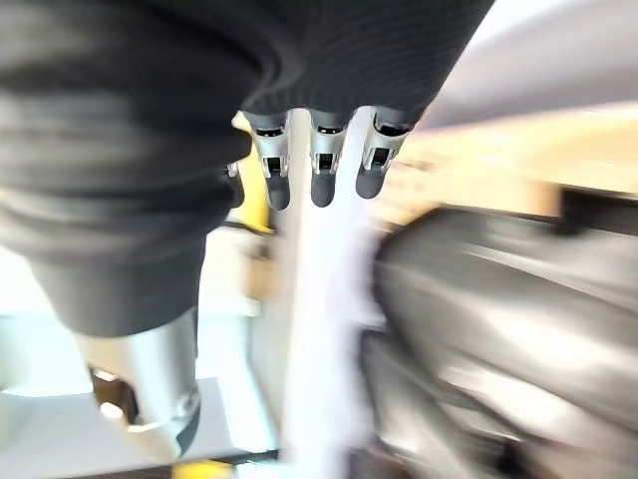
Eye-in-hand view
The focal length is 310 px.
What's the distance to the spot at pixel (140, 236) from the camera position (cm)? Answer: Around 5.2 cm.
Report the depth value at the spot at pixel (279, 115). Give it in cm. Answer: Around 11.4 cm.
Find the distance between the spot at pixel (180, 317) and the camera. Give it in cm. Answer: Around 6.8 cm.
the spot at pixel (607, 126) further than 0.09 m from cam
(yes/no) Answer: Yes.
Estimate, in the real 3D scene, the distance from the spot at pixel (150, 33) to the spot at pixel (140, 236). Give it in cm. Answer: Around 2.9 cm.
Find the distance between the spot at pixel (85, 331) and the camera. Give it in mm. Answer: Around 61 mm.
